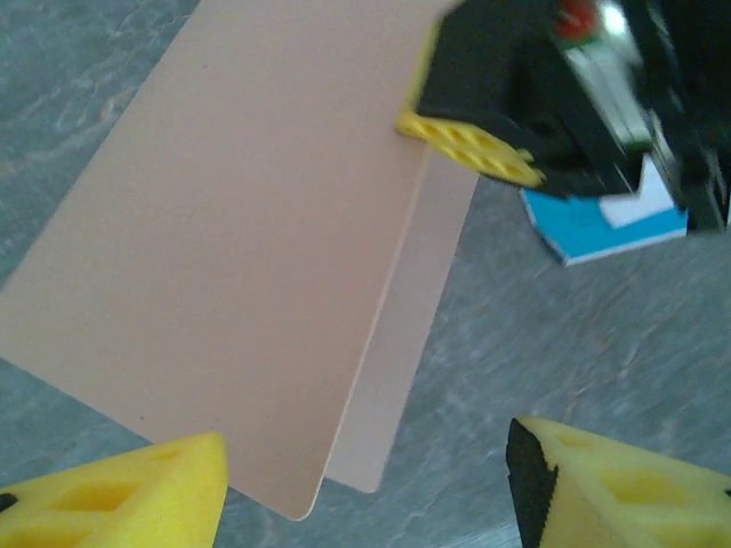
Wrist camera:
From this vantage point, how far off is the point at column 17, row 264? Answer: approx. 273mm
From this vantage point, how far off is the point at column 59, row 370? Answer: approx. 167mm
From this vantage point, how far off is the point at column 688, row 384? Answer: approx. 347mm
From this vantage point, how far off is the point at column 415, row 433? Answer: approx. 295mm
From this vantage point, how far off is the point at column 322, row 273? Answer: approx. 157mm
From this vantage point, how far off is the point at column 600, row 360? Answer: approx. 337mm
